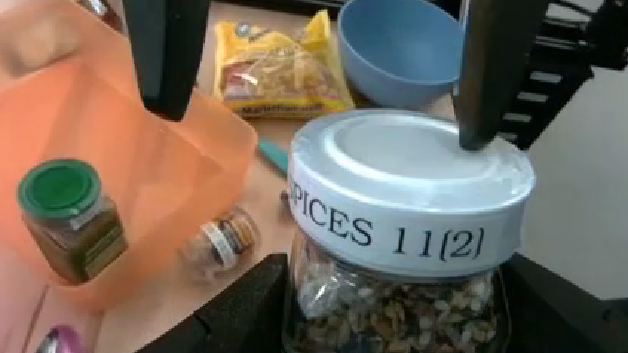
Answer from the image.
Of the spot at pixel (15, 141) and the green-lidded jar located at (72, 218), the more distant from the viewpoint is the spot at pixel (15, 141).
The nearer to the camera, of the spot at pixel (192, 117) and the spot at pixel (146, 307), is the spot at pixel (146, 307).
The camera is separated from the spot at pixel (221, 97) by 47.5 cm.
